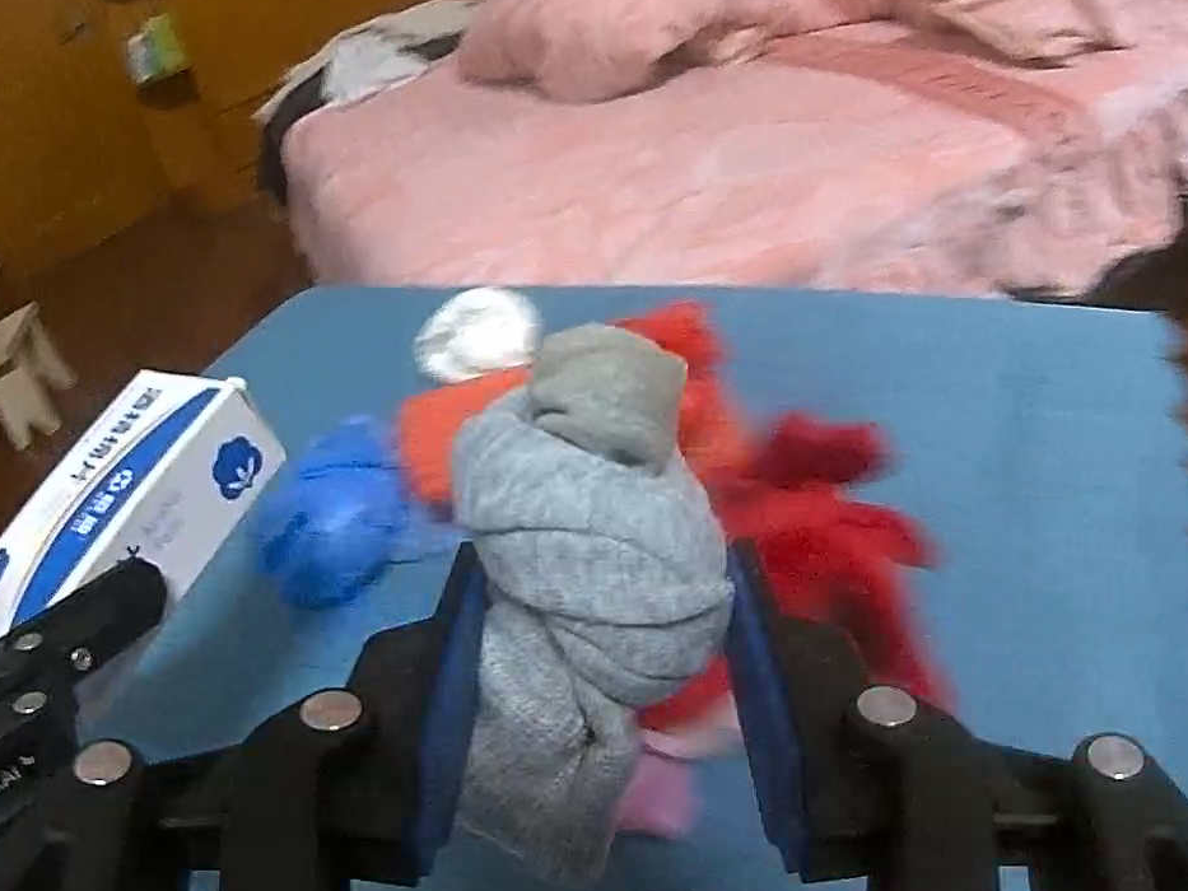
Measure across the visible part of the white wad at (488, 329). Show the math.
Actual size ≈ 7.3 cm
Opposite edges: (412, 350), (540, 315)
Size in pixels = sqrt((540 - 412)^2 + (350 - 315)^2) = 133 px
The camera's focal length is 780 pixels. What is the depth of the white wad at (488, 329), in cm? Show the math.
Distance from the camera = focal length * actual size / size in pixels = 780 * 7.3 / 133 = 42.8 cm
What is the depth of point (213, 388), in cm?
20.2
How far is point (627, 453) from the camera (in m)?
0.11
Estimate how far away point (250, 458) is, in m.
0.20
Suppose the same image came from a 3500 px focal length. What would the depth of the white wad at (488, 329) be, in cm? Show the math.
Distance from the camera = focal length * actual size / size in pixels = 3500 * 7.3 / 133 = 192.1 cm
